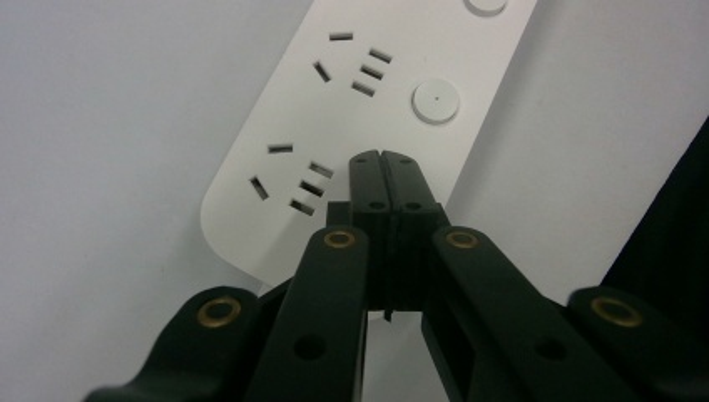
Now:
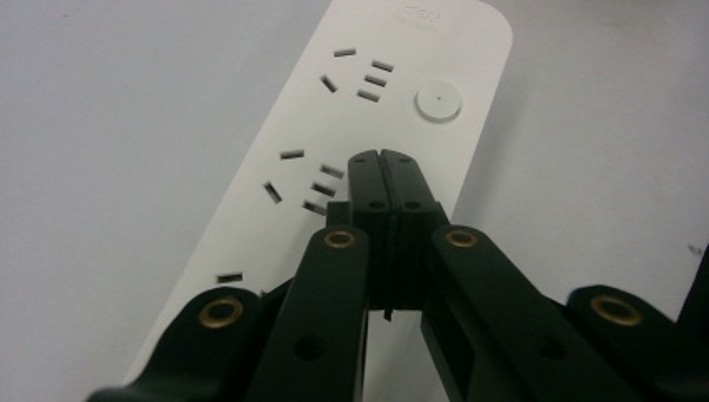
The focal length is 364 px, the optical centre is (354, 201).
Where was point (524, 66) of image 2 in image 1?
out of view
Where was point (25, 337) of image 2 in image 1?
[127, 113]
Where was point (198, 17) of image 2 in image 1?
out of view
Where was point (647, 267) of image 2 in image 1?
[683, 85]
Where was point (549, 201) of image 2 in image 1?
[604, 26]
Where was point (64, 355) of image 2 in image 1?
[165, 129]
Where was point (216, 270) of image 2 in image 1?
[328, 30]
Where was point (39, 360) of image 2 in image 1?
[142, 132]
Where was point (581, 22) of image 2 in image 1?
out of view
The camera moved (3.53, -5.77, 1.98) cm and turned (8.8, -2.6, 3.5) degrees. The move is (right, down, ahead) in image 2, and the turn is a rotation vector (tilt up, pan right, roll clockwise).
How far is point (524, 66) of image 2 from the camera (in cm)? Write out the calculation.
Match in image 1: out of view, so can't triangulate
Depth by eye ≈ 16.0 cm
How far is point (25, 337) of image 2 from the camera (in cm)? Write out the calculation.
Match in image 1: (127, 113)
Lens distortion: small
With the camera's turn undone = (127, 113) rotated by (-8.8, 2.6, -3.5) degrees = (151, 185)
Shift in y = 185 − 337 = -152 px
Pixels from centre = 185 − 201 = -16 px
Depth = (focal length × move down − pixels from centre × move ahead) / shift = (364 × (-5.77) − (-16) × 1.98) / (-152) = (-2100.28 − (-31.68)) / (-152) = -2068.6 / (-152) = 13.6 cm
